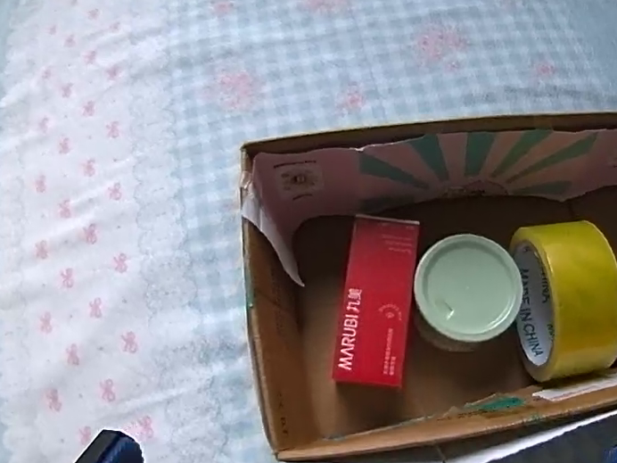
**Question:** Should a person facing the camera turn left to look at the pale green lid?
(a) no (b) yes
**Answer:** b

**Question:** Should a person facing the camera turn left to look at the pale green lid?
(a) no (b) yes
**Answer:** b

